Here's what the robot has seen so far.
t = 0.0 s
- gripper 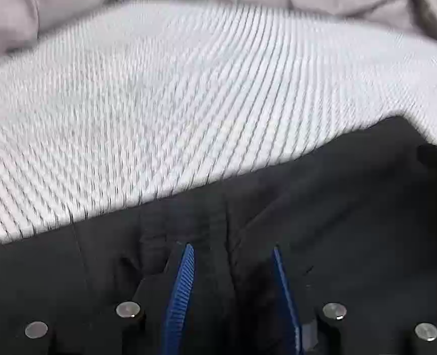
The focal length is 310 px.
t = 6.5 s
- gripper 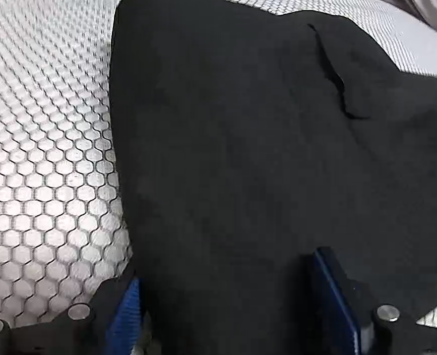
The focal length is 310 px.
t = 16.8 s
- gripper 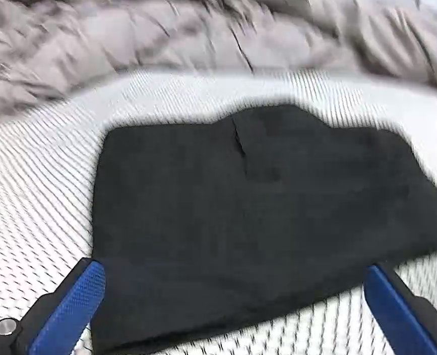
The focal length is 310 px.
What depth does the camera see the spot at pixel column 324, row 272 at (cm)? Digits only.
19.9
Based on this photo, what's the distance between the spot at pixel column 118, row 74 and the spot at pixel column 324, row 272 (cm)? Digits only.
49.2
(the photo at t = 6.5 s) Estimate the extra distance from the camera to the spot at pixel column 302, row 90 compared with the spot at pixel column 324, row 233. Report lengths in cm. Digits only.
4.4
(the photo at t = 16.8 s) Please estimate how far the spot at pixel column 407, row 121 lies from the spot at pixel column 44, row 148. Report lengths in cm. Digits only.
52.7
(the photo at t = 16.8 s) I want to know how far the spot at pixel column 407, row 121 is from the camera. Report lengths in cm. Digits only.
44.0
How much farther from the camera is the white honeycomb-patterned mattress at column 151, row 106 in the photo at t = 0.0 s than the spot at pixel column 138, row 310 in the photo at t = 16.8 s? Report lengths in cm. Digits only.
5.4
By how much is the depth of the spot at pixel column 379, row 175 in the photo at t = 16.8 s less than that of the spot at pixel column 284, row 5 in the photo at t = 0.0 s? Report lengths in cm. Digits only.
9.5
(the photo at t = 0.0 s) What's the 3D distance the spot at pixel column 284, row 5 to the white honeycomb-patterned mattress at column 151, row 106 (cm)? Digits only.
27.9
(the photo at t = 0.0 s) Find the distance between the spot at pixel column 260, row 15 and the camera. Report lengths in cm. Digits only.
36.0
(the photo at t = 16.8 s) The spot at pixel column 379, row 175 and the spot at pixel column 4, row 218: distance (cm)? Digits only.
35.4
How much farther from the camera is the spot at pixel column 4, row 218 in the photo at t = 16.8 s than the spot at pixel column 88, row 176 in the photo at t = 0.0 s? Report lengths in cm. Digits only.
4.1
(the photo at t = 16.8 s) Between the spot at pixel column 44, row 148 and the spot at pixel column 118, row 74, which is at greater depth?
spot at pixel column 118, row 74
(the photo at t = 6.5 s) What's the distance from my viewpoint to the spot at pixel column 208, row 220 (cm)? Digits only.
10.7
